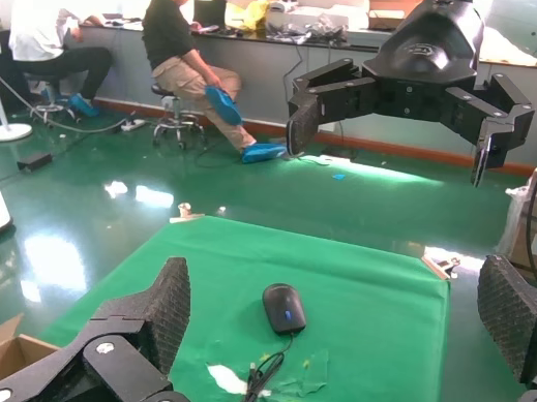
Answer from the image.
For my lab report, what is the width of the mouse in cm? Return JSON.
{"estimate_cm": 6.5}
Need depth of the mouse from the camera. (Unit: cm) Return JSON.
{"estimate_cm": 74.8}
